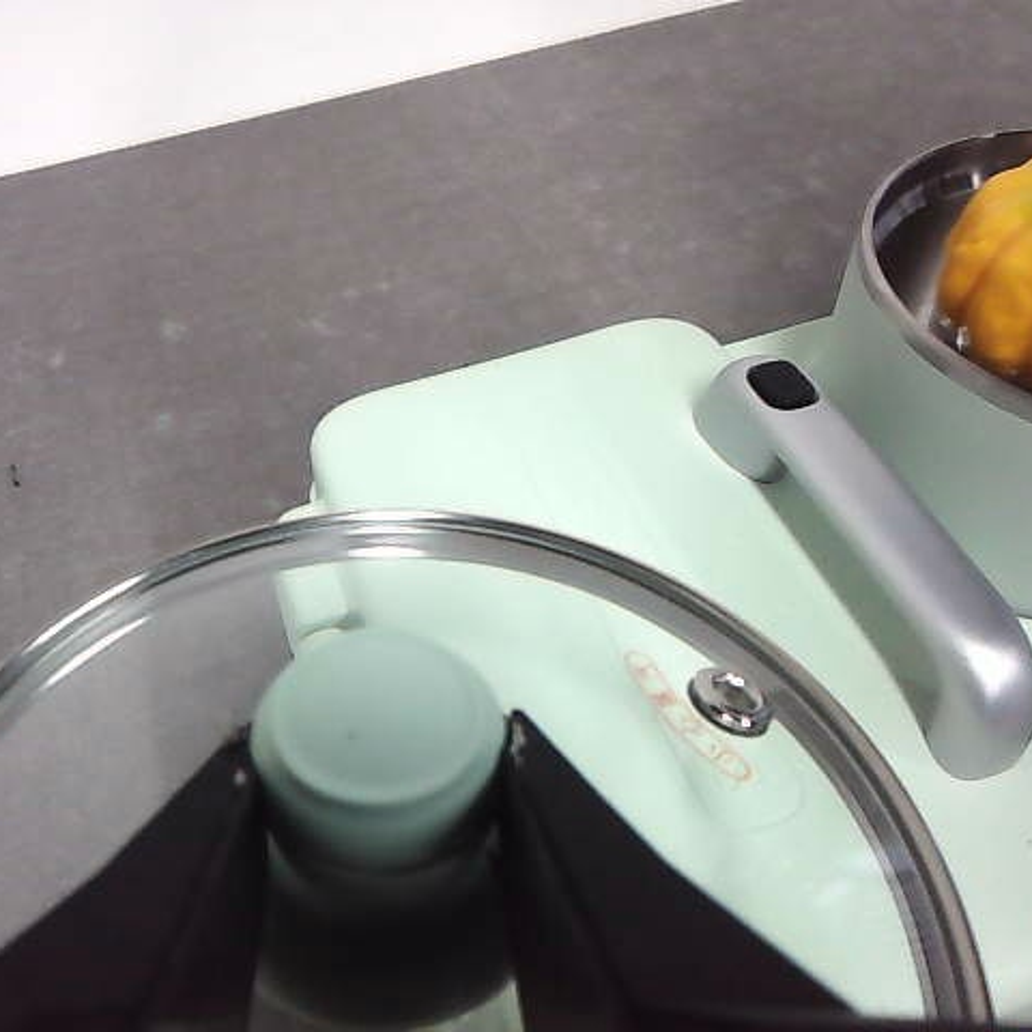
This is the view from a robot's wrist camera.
[INFO] the chrome handle near (764, 418) ↔ the mint-green knob near (377, 732) distance: 230 millimeters
[INFO] the mint-green knob - width: 27 millimeters
[INFO] the chrome handle compared to the mint-green knob, nearer: the mint-green knob
